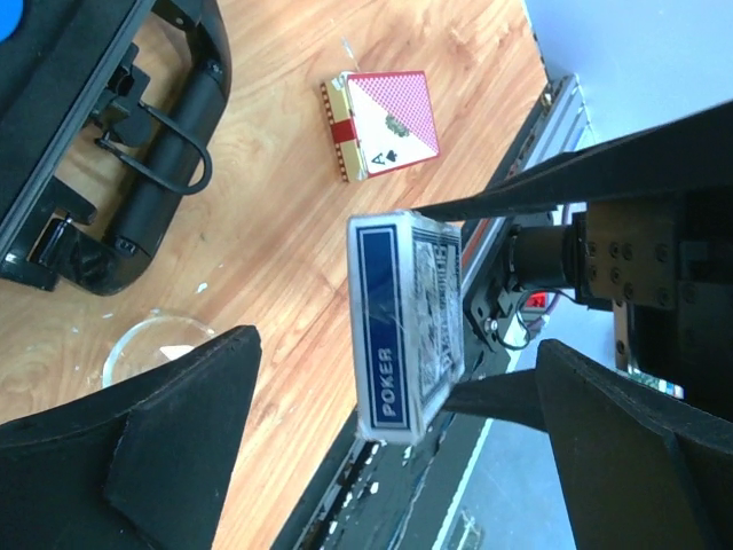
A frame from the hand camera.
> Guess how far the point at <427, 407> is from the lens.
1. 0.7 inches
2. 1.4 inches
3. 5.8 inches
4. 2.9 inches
3
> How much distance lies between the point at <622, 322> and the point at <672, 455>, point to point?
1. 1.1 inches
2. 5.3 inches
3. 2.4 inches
2
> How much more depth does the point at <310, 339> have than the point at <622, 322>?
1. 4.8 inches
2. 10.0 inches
1
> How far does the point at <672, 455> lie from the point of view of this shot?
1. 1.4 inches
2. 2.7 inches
2
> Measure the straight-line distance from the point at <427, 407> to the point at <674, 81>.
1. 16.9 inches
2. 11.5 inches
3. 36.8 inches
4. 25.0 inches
4
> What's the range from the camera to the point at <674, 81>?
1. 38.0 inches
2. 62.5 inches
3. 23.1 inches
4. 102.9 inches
3
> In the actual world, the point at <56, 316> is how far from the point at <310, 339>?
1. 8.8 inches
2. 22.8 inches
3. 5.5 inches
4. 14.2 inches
3
